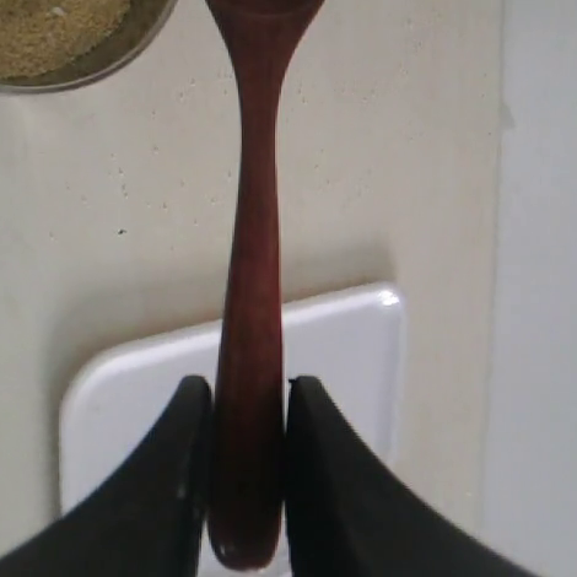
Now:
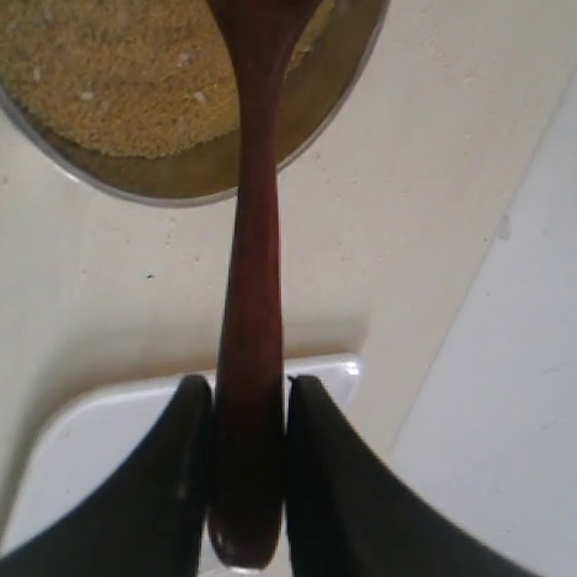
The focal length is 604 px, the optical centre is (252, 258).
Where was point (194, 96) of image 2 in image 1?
[56, 14]
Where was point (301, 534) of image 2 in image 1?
on the gripper
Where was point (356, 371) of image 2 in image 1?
[398, 302]
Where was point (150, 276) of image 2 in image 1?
[121, 232]
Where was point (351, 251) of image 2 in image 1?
[334, 174]
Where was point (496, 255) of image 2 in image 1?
[510, 151]
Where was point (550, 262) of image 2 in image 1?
[562, 131]
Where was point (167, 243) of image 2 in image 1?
[126, 195]
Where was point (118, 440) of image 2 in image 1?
[158, 407]
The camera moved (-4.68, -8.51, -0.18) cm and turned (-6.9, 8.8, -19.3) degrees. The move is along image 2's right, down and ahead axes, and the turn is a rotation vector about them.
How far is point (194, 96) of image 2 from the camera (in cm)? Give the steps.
In image 1: (56, 14)
Lens distortion: small
Without the rotation = (56, 14) rotated by (6.9, -8.8, 19.3) degrees = (51, -167)
Parallax in y = -167 - 96 = -263 px
Pixels from centre = -167 - 258 = -425 px
Depth = (focal length * move down - pixels from centre * move ahead) / parallax = (604 * (-8.51) - (-425) * (-0.18)) / (-263) = (-5140.04 - 76.5) / (-263) = -5216.54 / (-263) = 19.8 cm
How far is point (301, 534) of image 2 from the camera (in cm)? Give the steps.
In image 1: it moves with the camera, so can't triangulate
Estimated depth: about 9.2 cm
